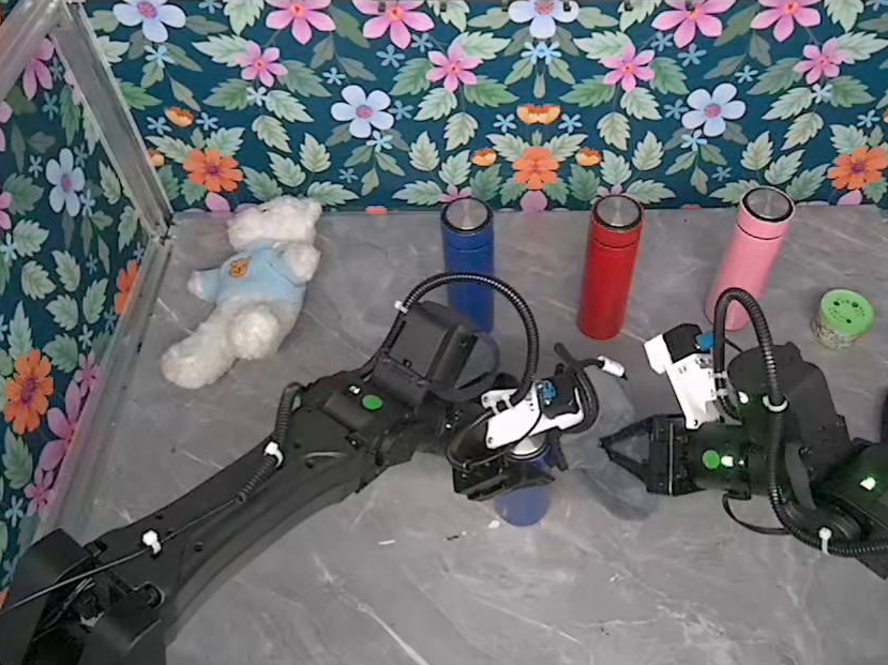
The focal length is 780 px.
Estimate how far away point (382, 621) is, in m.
0.851
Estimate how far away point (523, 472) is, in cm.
70.6
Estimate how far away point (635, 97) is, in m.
1.111
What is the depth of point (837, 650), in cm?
82.9
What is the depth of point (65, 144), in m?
1.028
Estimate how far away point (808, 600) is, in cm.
86.3
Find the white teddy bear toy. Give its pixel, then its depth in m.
(249, 297), 1.033 m
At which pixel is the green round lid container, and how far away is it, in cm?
(844, 316), 104.4 cm
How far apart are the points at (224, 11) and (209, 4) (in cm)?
1.9
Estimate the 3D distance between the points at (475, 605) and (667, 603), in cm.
21.2
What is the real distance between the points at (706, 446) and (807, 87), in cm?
65.5
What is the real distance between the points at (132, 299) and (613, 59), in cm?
78.9
